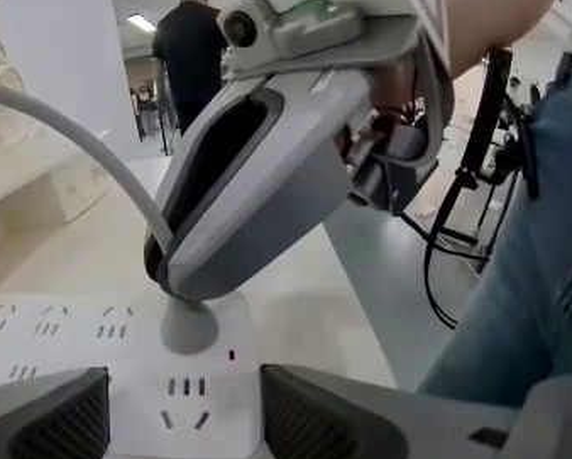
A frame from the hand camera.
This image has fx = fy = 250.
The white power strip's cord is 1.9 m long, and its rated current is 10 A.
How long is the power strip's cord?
1.9 m
Which has the lower depth value, the spot at (65,226) or the spot at (131,456)?
Looks like the spot at (131,456).
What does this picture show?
A grey and white gripper device holds a white plug with a cable at a white power strip on a pale table, with people in the background.
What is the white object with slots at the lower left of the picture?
A power strip
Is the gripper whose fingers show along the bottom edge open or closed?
Open
